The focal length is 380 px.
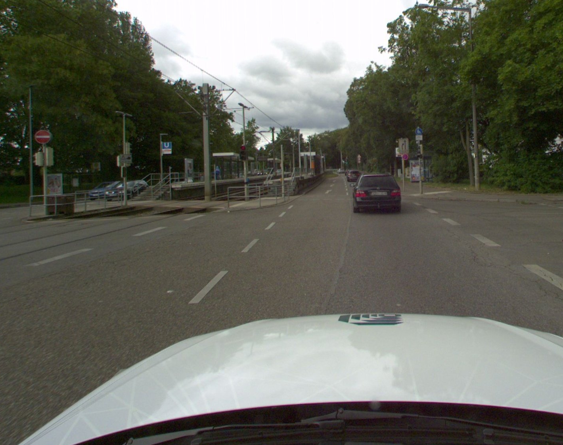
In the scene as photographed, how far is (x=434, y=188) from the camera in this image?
83.1 feet

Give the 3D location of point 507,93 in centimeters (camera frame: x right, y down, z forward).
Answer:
(1068, -596, 1588)

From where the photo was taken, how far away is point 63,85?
132 ft

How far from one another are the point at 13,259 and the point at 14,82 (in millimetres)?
39813

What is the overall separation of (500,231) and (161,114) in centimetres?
4900

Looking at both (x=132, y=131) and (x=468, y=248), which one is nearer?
(x=468, y=248)

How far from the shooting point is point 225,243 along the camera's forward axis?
29.4 ft

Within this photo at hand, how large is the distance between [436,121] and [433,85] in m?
2.37

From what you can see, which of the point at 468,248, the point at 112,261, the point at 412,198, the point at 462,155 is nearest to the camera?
the point at 468,248

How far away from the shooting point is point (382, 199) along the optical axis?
12686 millimetres

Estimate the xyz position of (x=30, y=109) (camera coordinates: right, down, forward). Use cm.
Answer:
(-2156, -1017, 3875)

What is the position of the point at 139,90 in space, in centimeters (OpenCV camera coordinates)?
(-1691, -1631, 5066)

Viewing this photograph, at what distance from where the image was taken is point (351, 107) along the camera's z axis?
153 feet

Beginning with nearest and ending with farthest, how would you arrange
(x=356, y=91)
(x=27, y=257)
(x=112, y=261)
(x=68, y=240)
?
1. (x=112, y=261)
2. (x=27, y=257)
3. (x=68, y=240)
4. (x=356, y=91)

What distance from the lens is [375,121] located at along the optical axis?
39.7 m

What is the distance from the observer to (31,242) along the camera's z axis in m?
10.6

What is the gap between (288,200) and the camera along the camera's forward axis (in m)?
20.8

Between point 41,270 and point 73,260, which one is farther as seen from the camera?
point 73,260

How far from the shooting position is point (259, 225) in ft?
38.4

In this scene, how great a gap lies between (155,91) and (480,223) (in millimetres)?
50260

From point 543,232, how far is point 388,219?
14.9 ft

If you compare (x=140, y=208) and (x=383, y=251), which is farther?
(x=140, y=208)

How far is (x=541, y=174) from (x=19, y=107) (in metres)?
43.2
